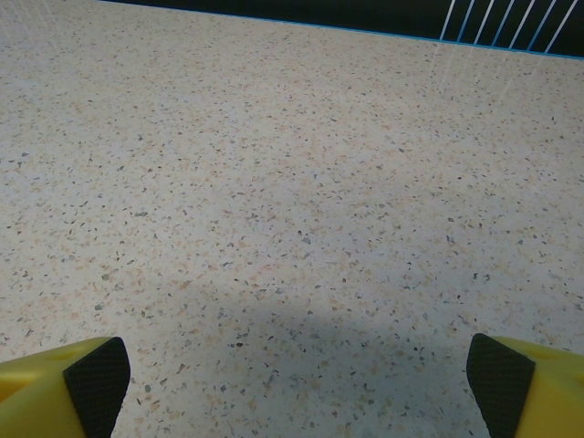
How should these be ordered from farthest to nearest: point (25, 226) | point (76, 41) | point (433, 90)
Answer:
1. point (76, 41)
2. point (433, 90)
3. point (25, 226)

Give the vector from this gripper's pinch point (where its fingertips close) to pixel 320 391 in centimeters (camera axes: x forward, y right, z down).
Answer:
(6.4, 1.1, 4.0)

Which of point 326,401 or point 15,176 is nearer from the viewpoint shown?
point 326,401

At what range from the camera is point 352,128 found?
0.898 ft

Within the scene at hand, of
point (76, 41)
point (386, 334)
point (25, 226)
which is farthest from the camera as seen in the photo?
point (76, 41)

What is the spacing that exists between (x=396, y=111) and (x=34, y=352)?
0.282 metres

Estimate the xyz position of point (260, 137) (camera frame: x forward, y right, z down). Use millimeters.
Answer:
(264, -24, -63)

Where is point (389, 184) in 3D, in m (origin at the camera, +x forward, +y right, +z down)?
(0.237, 0.064, -0.025)

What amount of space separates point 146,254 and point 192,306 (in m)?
0.044

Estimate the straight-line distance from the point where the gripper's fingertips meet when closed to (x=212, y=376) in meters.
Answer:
0.084

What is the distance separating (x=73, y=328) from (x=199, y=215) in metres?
0.087

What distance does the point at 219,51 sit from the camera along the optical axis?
0.343 metres

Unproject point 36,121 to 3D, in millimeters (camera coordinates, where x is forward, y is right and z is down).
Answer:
(270, -196, -77)

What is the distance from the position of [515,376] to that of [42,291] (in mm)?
207

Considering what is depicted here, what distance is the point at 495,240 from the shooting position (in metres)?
0.211

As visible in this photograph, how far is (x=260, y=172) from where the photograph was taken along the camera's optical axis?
9.47 inches

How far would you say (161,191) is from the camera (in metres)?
0.228

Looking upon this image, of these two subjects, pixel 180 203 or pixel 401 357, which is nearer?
pixel 401 357

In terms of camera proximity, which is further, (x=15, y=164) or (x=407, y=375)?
(x=15, y=164)

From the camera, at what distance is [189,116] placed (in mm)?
278

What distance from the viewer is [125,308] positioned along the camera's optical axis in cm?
17.8

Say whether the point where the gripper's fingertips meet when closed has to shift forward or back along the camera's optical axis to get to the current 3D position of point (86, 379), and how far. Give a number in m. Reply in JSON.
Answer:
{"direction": "back", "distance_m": 0.017}

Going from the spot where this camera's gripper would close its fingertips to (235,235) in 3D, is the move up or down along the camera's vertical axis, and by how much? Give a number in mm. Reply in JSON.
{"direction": "up", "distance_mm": 27}

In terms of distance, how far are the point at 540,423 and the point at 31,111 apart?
1.156ft

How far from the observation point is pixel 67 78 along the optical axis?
1.011 feet

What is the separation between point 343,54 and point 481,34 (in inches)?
6.19

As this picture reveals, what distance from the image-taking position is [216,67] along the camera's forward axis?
32.5cm
